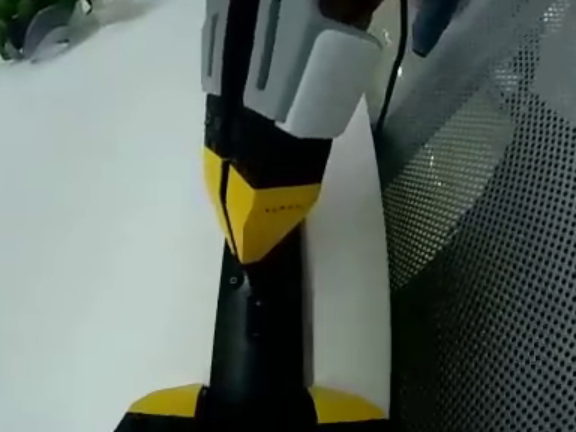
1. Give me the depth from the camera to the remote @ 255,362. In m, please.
0.121 metres.
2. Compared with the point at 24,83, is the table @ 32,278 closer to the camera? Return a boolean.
True
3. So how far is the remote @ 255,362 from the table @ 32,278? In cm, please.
13.4 centimetres.
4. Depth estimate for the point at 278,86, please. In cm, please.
6.9 centimetres.
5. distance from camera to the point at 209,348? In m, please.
0.127 metres.
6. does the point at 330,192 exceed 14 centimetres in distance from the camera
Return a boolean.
True
